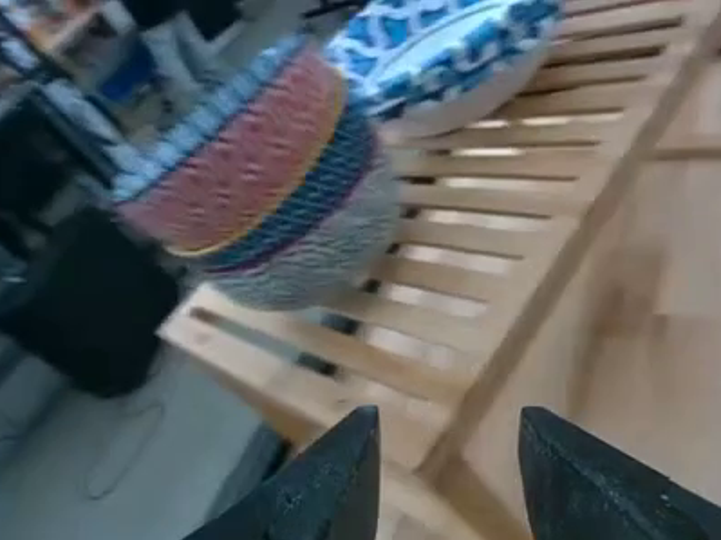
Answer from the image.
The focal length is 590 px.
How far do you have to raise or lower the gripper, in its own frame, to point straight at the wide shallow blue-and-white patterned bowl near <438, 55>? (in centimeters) Shift 8.7 cm up.
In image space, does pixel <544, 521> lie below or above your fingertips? In the picture, pixel <544, 521> is below the fingertips.
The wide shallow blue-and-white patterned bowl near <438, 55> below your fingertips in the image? No.
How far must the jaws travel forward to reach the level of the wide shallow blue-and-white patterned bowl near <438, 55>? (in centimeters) 24.6 cm in the pointing direction.
